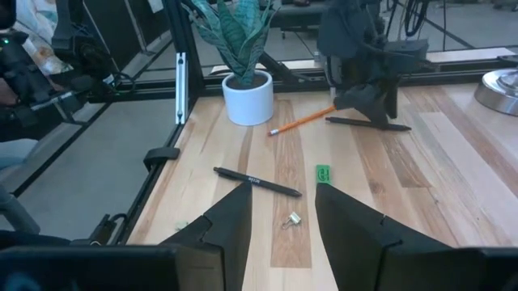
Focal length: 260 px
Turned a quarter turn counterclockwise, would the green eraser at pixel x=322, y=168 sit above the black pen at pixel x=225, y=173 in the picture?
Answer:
yes
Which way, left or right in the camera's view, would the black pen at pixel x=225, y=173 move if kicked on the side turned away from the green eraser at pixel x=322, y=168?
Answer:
right
